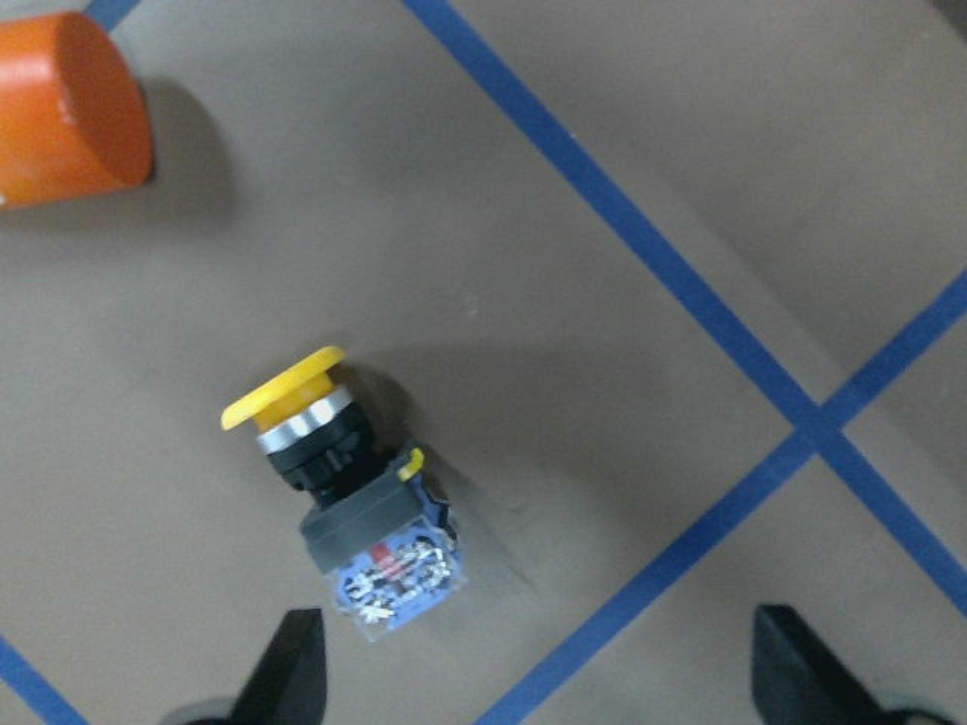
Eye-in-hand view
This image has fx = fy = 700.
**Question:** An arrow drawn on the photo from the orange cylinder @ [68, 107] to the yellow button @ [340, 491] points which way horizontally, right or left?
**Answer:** right

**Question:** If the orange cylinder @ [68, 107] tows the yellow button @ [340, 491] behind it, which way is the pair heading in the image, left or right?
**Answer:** left

